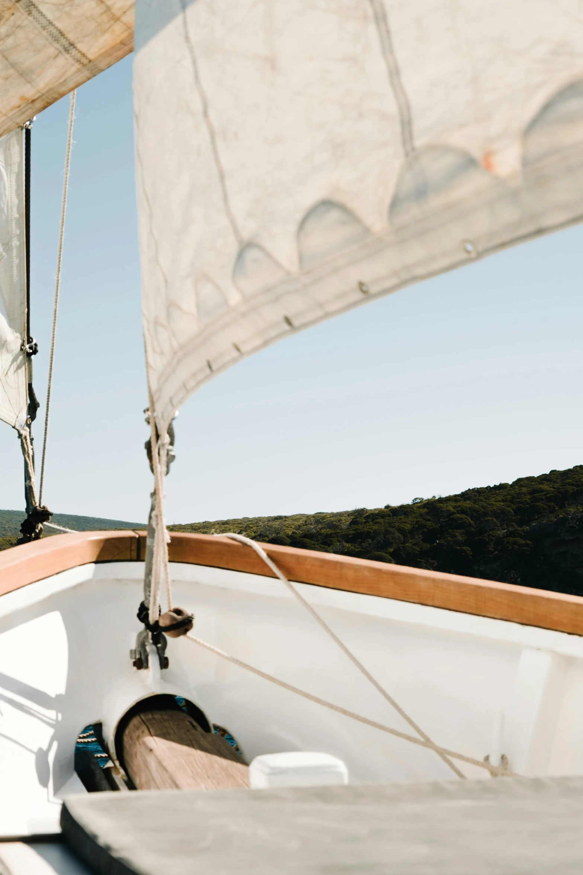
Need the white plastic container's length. approx. 15 cm
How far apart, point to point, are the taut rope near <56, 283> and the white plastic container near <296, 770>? approx. 320 cm
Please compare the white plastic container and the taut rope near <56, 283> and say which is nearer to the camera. the white plastic container
